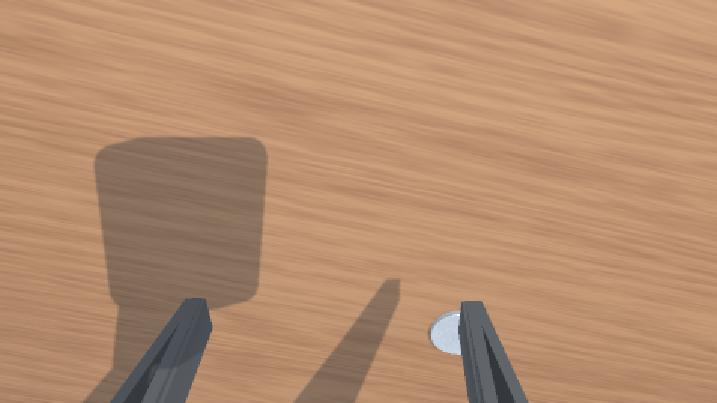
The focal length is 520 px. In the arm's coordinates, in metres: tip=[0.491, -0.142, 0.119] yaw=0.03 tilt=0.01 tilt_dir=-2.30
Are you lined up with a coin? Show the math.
Coin: pixel (447, 333)
Where the gripper would land: (347, 208)
Offset right in the image ≈ 0.029 m
Offset up in the image ≈ -0.044 m
Image right, in the arm's axes = (cos(yaw), sin(yaw)) = (cos(0.03), sin(0.03)) = (1.000, 0.030)
Image up, in the arm's axes = (-sin(yaw), cos(yaw)) = (-0.030, 1.000)
Move = offset right * image right + offset up * image up = 0.029 * (1.000, 0.030) + (-0.044) * (-0.030, 1.000) = (0.030, -0.043) m
New position = tip + move = (0.491, -0.142) + (0.030, -0.043) = (0.521, -0.185) m
Distance to move = sqrt(0.030^2 + (-0.043)^2) = 0.052 m
Lined up (within 0.02 m)? 0.052 >= 0.02, so no
